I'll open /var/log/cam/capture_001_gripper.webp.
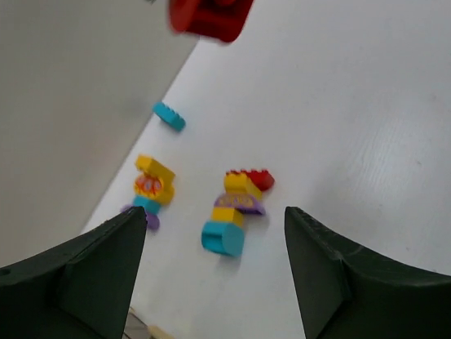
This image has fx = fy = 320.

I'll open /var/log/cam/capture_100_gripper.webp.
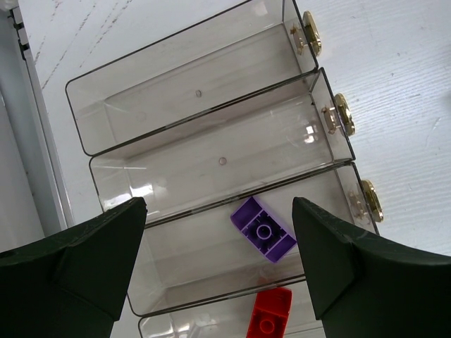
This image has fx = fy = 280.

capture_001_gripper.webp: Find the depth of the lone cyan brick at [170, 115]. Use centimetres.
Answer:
56.2 cm.
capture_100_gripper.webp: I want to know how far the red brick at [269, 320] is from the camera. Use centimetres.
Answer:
24.8 cm.
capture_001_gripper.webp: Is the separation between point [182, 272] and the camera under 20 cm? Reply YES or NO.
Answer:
NO.
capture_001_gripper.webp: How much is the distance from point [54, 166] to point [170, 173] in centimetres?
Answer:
18.4 cm.
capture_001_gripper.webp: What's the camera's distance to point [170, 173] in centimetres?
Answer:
53.1 cm.
